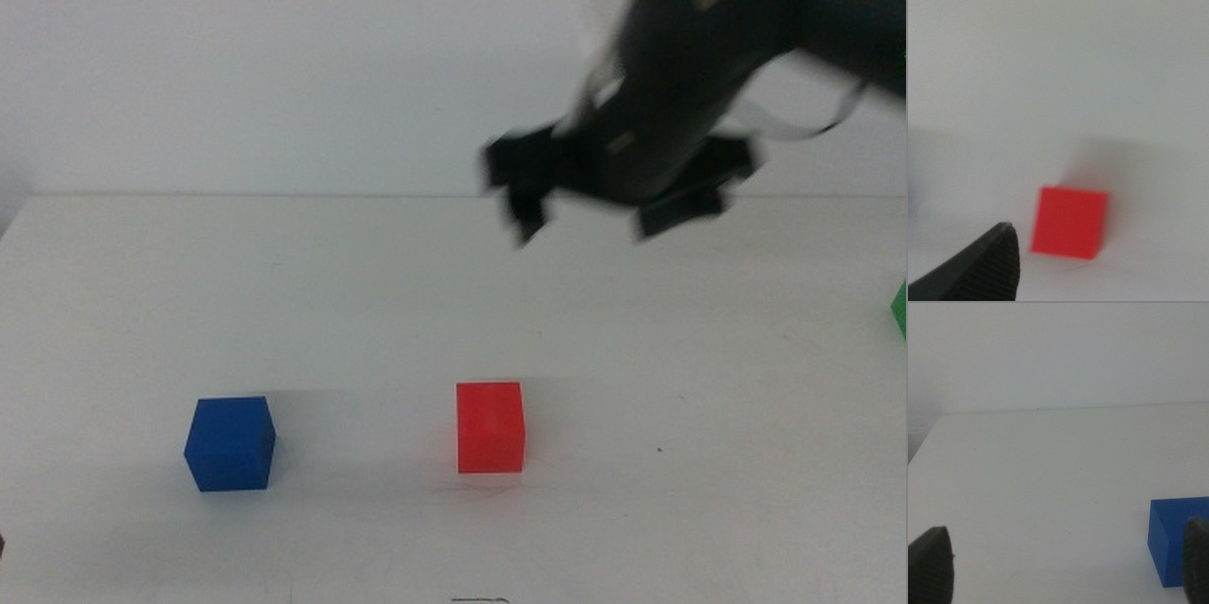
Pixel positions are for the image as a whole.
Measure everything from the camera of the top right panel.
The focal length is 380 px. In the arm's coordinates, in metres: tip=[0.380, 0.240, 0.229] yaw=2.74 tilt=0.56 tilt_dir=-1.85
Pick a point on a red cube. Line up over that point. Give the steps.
Red cube: at (1068, 221)
Where the gripper would land: (1138, 238)
Error right in the picture: about -0.047 m
Error up in the picture: about 0.013 m
Picture right, in the arm's axes = (cos(yaw), sin(yaw)) = (cos(2.74), sin(2.74)) = (-0.920, 0.391)
Picture up, in the arm's axes = (-sin(yaw), cos(yaw)) = (-0.391, -0.920)
Move = error right * picture right + error up * picture up = -0.047 * (-0.920, 0.391) + 0.013 * (-0.391, -0.920) = (0.038, -0.030) m
Target = tip + move = (0.380, 0.240) + (0.038, -0.030) = (0.418, 0.210) m
Length of the move = sqrt(0.038^2 + (-0.030)^2) = 0.048 m
Lined up before the move (within 0.02 m)? 0.048 >= 0.02, so no
